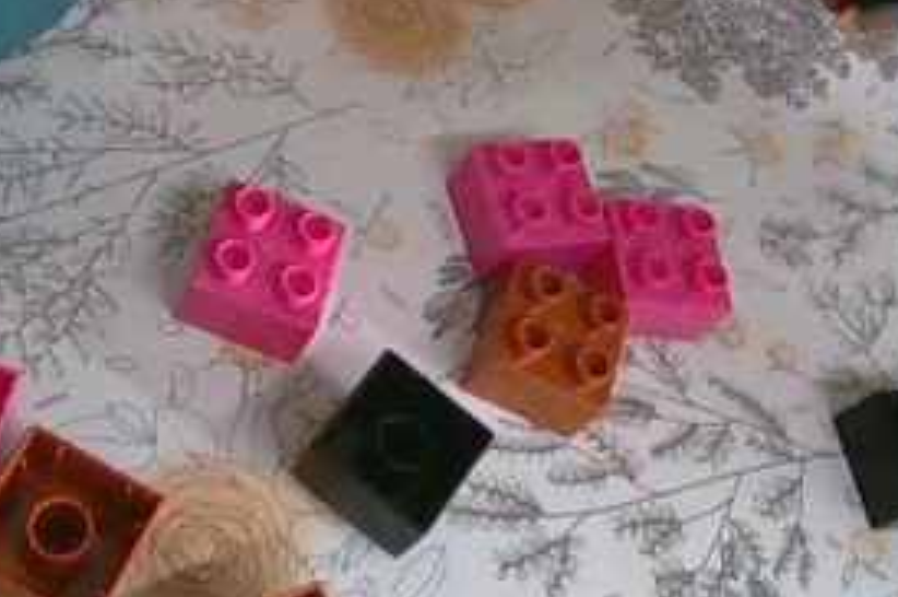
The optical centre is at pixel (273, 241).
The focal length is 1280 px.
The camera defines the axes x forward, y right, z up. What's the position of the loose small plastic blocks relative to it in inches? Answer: (11.8, -0.1, -0.2)
